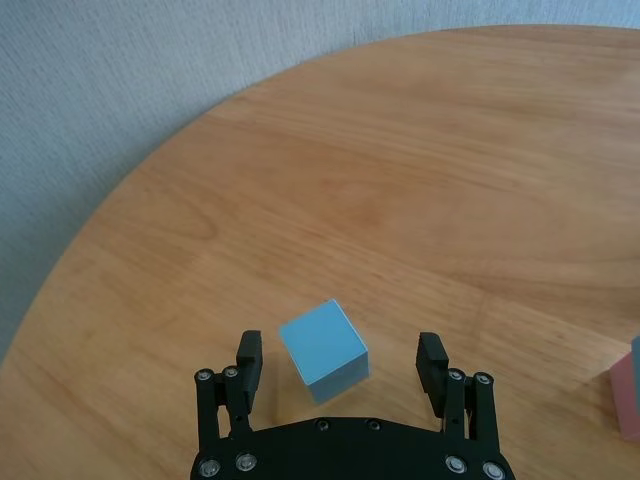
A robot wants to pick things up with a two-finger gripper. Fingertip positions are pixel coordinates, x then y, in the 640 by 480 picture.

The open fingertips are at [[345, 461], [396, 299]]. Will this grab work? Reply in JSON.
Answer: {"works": false, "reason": "slips"}

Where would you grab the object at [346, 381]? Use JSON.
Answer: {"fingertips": [[278, 386], [373, 332]]}

